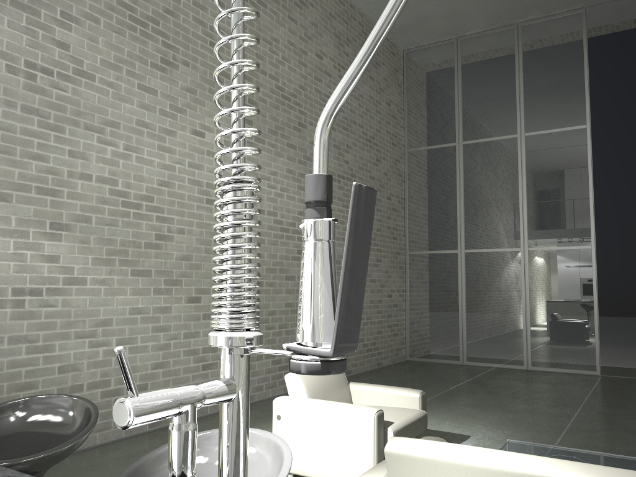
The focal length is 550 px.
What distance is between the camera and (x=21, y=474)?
102cm

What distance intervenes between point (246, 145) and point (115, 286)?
245 cm

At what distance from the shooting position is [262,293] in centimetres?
664

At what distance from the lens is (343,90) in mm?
338

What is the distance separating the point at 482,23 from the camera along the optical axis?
31.9 feet

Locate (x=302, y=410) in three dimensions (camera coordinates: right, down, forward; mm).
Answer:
(-111, 1205, 3849)

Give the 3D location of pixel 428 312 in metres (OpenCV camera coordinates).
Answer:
(2.04, 1.35, 10.13)

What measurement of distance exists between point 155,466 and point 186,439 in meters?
1.32

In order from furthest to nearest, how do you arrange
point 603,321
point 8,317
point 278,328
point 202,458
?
point 603,321 → point 278,328 → point 8,317 → point 202,458

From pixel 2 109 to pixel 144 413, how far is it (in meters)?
4.52

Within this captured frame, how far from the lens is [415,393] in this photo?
14.0 feet

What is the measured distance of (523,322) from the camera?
30.3 ft

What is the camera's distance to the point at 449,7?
915 cm

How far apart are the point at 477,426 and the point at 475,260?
4.78 meters

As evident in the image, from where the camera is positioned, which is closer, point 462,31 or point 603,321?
point 462,31

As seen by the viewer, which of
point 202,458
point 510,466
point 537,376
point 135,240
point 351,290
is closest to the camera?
point 351,290

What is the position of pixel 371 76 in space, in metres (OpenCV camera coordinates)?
(0.92, -2.80, 9.52)

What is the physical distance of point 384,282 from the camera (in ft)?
31.5

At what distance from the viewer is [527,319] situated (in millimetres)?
9208

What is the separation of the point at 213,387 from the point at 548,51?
1042 centimetres

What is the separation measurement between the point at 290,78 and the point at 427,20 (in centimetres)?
360

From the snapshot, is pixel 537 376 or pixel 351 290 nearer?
pixel 351 290
